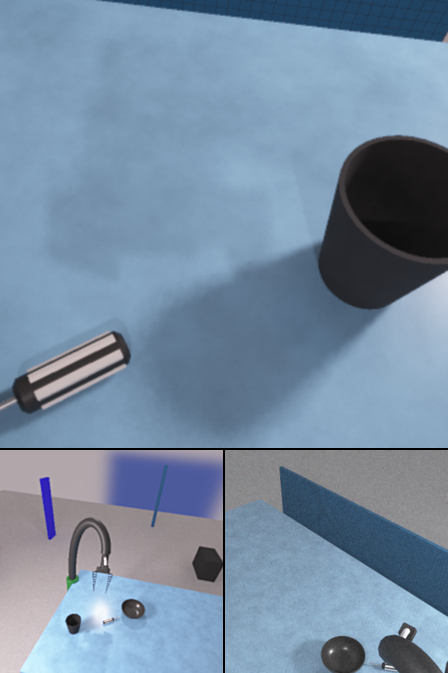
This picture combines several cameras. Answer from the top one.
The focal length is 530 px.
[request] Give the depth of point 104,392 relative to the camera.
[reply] 0.292 metres.
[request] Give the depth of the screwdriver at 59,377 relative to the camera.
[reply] 0.273 metres.
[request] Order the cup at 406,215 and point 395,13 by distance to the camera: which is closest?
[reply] The cup at 406,215.
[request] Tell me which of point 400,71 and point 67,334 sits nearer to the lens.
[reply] Point 67,334.
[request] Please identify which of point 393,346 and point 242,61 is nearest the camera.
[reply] Point 393,346.
